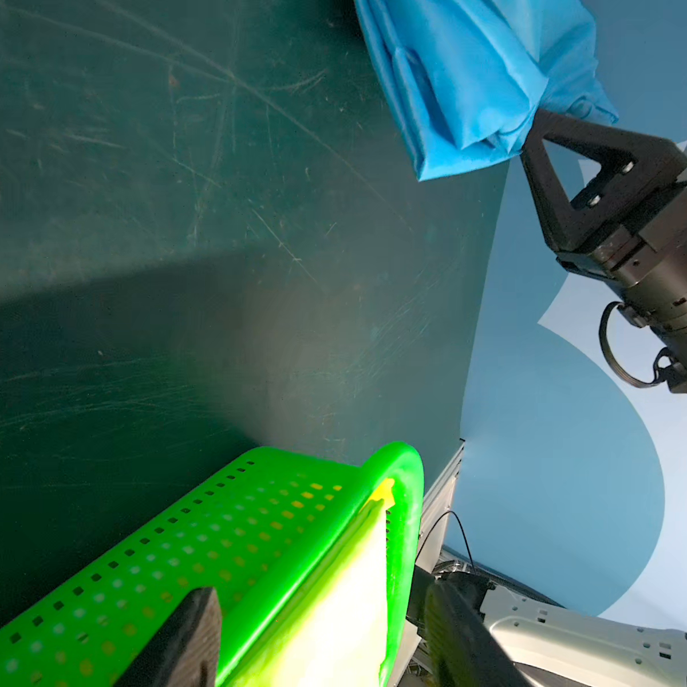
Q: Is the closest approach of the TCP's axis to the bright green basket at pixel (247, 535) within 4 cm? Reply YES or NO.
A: NO
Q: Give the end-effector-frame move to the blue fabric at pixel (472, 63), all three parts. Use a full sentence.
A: Your fingertips get to the blue fabric at pixel (472, 63) if you move the hand 6.8 cm right, 12.1 cm up and 15.5 cm forward.
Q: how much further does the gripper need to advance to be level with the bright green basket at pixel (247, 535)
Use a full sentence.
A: The forward distance from the fingertips along the gripper's pointing direction to the bright green basket at pixel (247, 535) is 5.7 cm.
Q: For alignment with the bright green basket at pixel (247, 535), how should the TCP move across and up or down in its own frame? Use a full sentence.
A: The in-plane displacement from the gripper axis to the bright green basket at pixel (247, 535) amounts to 3.6 cm left and 5.6 cm down.
